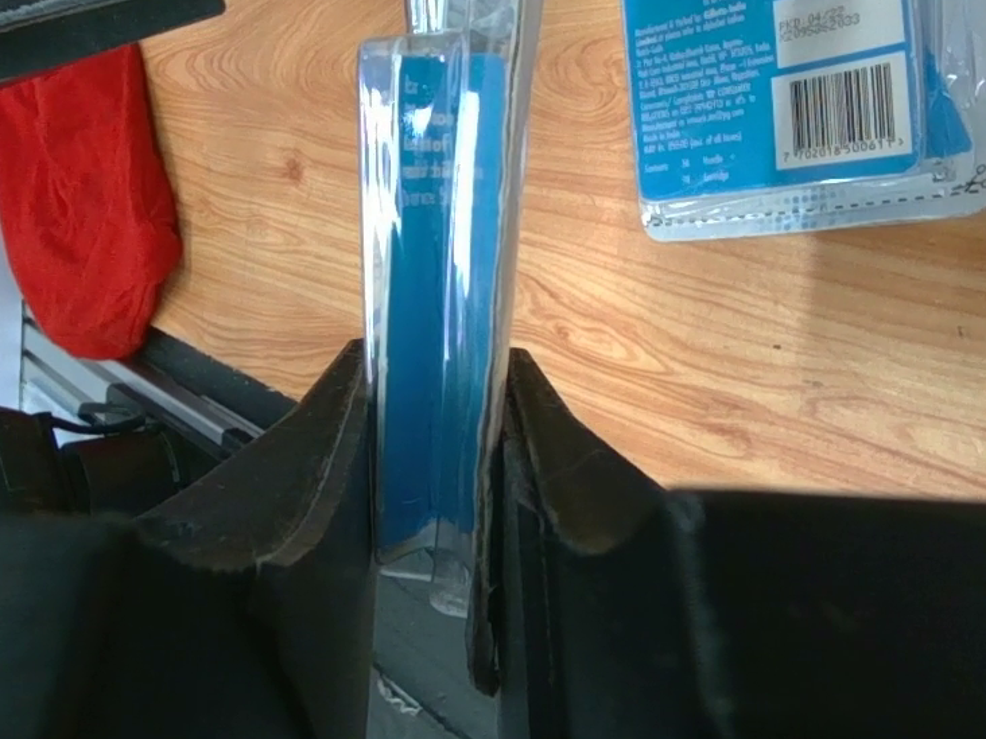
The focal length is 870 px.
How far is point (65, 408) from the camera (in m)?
0.69
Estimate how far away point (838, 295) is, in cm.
23.8
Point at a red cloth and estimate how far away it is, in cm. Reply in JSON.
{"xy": [82, 181], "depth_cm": 61.6}
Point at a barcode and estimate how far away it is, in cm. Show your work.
Position in the image: (842, 120)
Edge pixels: (776, 119), (907, 103)
Size in pixels = sqrt((907 - 776)^2 + (119 - 103)^2) = 132 px
Real size ≈ 3.1 cm
Depth = focal length * real size / size in pixels = 870 * 3.1 / 132 = 20.4 cm
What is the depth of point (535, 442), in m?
0.10
